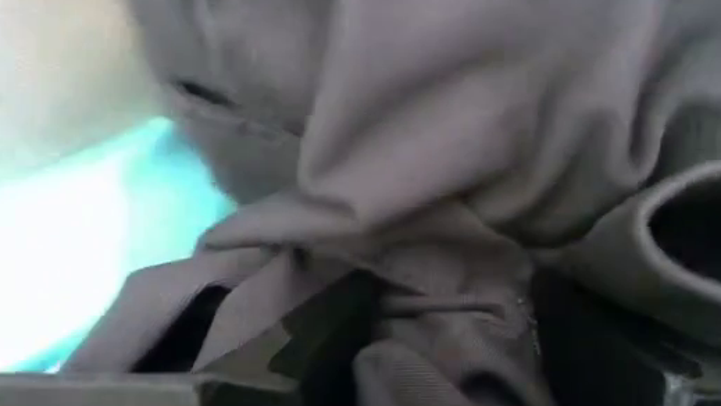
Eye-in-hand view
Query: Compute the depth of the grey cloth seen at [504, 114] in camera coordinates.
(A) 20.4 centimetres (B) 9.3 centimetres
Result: B
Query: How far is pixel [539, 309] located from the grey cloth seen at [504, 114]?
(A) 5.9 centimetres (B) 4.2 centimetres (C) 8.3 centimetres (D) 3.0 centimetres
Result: B
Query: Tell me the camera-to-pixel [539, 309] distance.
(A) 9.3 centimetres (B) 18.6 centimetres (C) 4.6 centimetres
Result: A
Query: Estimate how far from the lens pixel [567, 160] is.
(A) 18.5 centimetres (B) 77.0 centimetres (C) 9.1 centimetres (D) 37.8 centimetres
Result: C
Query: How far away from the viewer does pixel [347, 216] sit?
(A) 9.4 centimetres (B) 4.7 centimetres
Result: A
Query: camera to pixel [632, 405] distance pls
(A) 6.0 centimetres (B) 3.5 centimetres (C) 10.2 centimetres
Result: A
